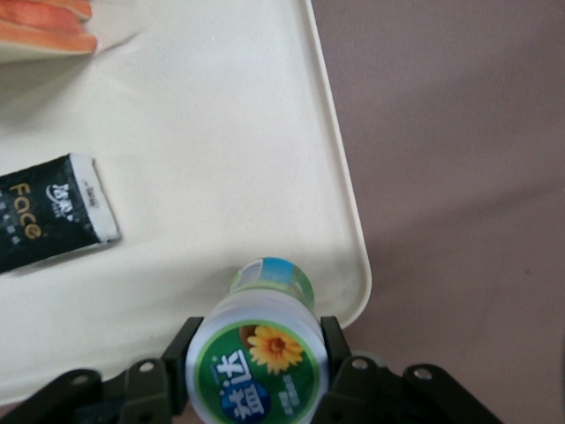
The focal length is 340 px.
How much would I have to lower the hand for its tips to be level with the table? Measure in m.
0.068

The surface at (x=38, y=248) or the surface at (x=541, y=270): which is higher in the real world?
surface at (x=38, y=248)

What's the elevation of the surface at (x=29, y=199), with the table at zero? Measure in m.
0.031

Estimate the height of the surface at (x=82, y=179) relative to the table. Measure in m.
0.023

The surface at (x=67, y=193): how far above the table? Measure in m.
0.030

